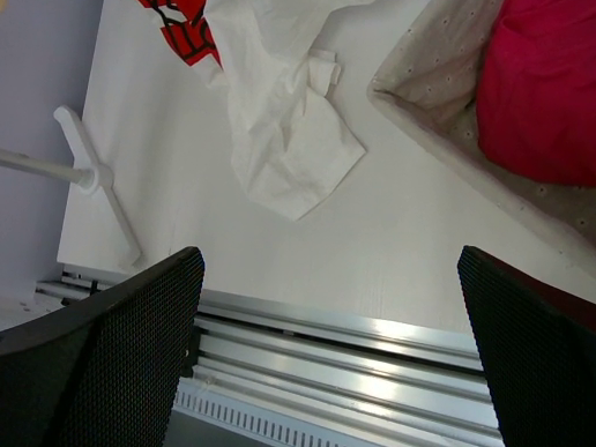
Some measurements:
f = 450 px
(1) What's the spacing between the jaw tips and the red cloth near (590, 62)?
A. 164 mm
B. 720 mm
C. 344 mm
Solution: C.
